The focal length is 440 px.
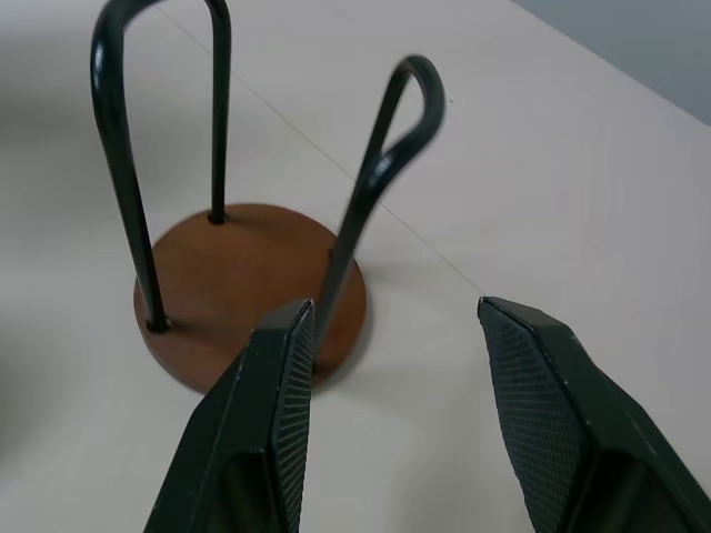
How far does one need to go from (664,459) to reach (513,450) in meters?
0.03

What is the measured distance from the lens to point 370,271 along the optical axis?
0.827ft

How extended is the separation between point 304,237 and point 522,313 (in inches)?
6.67

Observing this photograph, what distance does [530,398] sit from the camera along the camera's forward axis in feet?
0.24

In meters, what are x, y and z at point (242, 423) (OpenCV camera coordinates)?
(-0.015, 0.022, 0.062)

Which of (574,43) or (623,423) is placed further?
(574,43)

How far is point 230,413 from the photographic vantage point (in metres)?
0.06

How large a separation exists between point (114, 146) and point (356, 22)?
0.37 m

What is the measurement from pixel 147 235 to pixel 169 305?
0.208 ft

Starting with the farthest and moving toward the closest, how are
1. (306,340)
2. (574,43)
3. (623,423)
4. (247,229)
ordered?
1. (574,43)
2. (247,229)
3. (306,340)
4. (623,423)

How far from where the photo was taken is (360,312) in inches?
8.74

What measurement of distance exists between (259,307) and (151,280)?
0.198 feet

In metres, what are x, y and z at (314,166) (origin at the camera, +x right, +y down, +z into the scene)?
(-0.024, -0.068, 0.292)

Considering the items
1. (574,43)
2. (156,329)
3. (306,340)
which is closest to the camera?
(306,340)

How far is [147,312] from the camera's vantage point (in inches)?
7.05

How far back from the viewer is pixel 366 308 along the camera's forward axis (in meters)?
0.23

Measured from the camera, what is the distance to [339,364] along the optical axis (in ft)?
0.68

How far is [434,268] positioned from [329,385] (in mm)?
99

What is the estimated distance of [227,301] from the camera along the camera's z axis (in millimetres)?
209

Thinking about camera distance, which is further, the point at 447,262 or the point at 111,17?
the point at 447,262

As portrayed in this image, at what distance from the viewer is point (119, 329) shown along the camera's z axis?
202 millimetres

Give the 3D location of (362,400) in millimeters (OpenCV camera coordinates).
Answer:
(6, 61, 204)

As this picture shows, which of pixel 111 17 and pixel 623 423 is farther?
pixel 111 17
